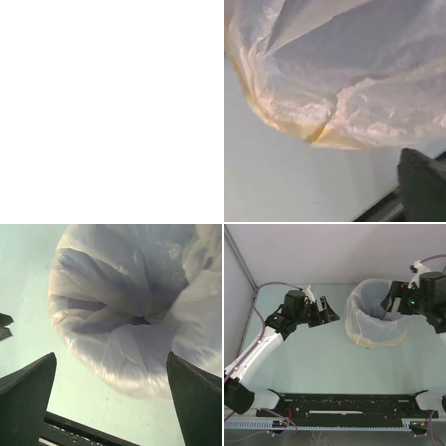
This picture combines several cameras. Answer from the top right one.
In this image, the depth of the spot at (279, 73) is roughly 26 centimetres.
The actual distance between the spot at (225, 70) and the spot at (320, 58) is close to 20 centimetres.
From the spot at (279, 73) to the spot at (331, 88) it is 3 centimetres.
Depth comparison of the spot at (289, 3) and the spot at (371, 210): the farther is the spot at (371, 210).
The picture puts the spot at (225, 70) at a depth of 42 centimetres.
The distance between the lens and the spot at (320, 58) is 25 centimetres.
The real-world distance between the spot at (371, 210) and the spot at (418, 84) is approximately 39 centimetres.
